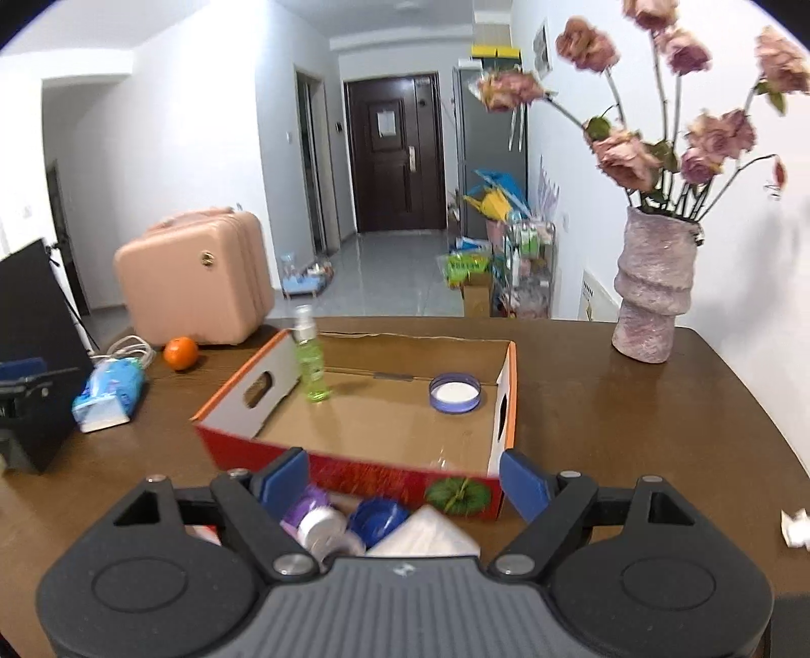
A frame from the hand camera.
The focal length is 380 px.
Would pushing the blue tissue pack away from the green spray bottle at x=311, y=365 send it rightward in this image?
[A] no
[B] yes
[A] no
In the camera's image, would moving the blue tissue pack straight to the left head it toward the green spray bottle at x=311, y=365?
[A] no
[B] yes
[A] no
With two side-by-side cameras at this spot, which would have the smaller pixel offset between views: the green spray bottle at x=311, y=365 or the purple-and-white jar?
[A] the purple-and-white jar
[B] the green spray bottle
[B] the green spray bottle
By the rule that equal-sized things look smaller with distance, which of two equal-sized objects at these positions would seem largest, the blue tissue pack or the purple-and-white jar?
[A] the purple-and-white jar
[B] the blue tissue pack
[A] the purple-and-white jar
